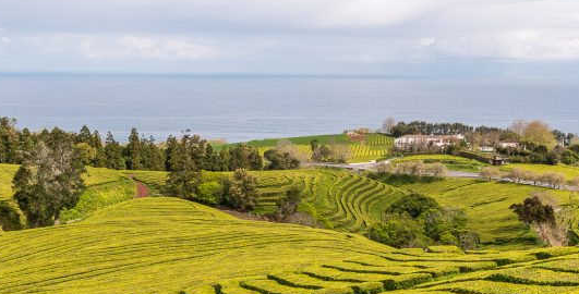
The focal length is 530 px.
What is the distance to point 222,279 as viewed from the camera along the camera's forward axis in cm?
2393

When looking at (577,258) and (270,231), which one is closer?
(577,258)

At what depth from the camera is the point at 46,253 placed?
40.1 metres

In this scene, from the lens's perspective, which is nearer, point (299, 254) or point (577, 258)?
point (577, 258)

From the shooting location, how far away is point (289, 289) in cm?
2046

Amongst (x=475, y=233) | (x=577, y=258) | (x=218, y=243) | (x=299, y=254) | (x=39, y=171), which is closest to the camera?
(x=577, y=258)

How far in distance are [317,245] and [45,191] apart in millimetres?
37578

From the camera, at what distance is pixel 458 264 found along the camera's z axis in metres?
20.3

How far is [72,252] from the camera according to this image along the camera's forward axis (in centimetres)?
3963

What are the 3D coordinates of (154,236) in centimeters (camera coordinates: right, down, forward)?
(-1057, 721, 4310)

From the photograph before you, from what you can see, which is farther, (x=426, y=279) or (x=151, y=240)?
(x=151, y=240)

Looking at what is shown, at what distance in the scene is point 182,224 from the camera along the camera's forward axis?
53031mm

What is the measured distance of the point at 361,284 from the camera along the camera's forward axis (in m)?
18.9

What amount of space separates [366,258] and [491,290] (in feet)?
42.3

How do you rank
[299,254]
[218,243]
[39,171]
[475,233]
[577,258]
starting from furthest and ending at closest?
[475,233], [39,171], [218,243], [299,254], [577,258]

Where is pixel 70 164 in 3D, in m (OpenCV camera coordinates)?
(-25.85, 2.30, 66.07)

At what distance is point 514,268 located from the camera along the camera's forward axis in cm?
1692

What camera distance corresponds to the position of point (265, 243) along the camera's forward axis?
38881 millimetres

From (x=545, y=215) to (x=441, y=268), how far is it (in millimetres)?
51947

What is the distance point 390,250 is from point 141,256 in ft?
55.0

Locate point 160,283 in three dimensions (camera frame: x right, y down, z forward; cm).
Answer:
(-606, 658, 2580)

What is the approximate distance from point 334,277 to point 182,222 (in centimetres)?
3784

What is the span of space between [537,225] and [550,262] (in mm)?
52812
